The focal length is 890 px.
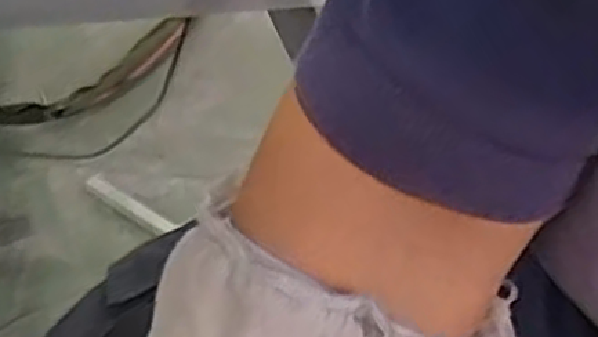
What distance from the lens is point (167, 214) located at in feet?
4.38

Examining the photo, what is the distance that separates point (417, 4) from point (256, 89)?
1326 millimetres

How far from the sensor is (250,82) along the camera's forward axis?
61.64 inches

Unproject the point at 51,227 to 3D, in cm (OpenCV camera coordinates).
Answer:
(-36.4, 8.7, 127.5)

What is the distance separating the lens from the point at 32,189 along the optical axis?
1293mm

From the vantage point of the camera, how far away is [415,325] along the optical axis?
11.17 inches

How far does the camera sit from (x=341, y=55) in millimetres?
259

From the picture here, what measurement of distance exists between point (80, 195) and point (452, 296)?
1117mm

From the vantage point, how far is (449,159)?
0.819 feet

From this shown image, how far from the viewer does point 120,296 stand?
49.2cm

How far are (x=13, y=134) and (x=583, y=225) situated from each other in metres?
1.20

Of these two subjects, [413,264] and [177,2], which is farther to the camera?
[177,2]

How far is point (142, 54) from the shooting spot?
152.4 centimetres

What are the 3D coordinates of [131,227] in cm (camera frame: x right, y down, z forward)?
(-24.9, 8.8, 130.5)

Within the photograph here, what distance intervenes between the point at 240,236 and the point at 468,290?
7.5cm

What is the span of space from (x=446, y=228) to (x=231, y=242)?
6.6 centimetres

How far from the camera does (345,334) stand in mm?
265

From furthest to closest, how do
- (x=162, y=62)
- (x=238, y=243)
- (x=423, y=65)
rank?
(x=162, y=62) → (x=238, y=243) → (x=423, y=65)

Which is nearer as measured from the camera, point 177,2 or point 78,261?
point 177,2

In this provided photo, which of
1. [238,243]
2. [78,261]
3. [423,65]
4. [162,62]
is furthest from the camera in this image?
[162,62]

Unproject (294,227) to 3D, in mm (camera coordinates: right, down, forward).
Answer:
(-2, 18, 269)

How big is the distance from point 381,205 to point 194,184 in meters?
1.15
